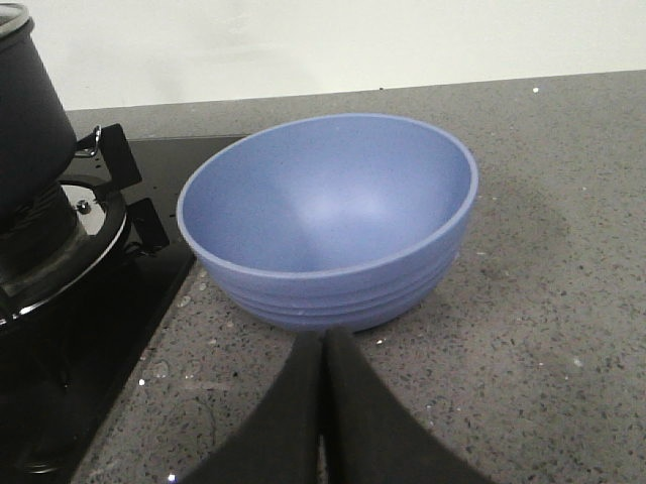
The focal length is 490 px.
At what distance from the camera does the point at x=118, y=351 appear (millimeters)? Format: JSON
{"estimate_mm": 269}
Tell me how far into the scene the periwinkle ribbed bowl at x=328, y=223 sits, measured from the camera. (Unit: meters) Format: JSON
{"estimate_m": 0.318}
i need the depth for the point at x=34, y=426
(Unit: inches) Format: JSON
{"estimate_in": 9.4}
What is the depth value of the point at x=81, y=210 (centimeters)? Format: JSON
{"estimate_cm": 37.1}
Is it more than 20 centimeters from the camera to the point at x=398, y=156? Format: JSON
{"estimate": true}
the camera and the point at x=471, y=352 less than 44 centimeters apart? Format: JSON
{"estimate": true}
